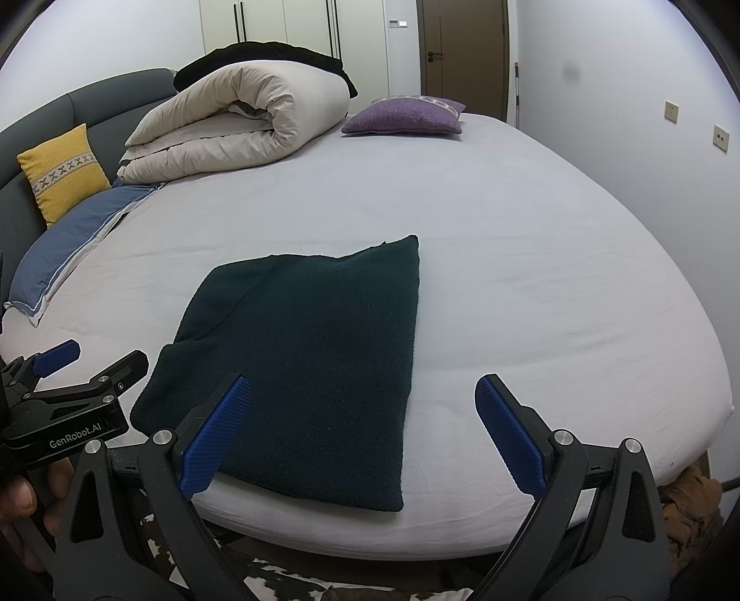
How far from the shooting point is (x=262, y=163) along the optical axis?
0.73 m

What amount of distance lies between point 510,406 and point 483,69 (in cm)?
308.2

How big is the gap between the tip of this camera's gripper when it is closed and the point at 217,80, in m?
0.89

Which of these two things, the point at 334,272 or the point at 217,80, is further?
the point at 217,80

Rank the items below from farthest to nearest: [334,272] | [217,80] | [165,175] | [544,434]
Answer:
[165,175], [217,80], [334,272], [544,434]

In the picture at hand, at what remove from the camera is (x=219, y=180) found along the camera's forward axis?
0.69 meters

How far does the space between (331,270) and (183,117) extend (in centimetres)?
84.9

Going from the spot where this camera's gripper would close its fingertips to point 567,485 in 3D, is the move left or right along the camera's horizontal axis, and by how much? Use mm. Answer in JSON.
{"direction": "right", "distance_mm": 49}

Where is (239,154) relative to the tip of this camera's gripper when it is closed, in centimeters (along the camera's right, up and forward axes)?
(-36.6, 45.8, 55.9)

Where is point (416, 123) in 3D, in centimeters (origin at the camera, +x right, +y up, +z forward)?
(16.2, 57.0, 78.7)

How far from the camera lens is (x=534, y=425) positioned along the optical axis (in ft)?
0.24

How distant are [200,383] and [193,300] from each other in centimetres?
12.4

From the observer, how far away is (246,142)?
2.209 feet

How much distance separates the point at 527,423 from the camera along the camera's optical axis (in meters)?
0.08

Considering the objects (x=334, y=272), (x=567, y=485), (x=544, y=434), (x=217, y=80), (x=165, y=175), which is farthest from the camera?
(x=165, y=175)

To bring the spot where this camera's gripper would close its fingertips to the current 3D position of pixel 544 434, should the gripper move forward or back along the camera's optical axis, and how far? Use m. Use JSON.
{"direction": "back", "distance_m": 0.060}

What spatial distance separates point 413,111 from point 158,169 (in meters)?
0.90

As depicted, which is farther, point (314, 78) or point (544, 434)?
point (314, 78)

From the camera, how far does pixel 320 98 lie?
691 millimetres

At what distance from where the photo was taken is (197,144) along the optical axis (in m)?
0.68

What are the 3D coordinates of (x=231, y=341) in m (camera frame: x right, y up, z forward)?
(-0.129, -0.039, 0.253)

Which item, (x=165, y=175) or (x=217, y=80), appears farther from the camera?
(x=165, y=175)

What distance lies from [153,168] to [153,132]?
148mm

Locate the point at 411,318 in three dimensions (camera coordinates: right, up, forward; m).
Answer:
(0.042, -0.017, 0.267)

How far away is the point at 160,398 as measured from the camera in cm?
20.3

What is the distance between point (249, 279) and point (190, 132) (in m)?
0.78

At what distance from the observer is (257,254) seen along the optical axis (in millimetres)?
403
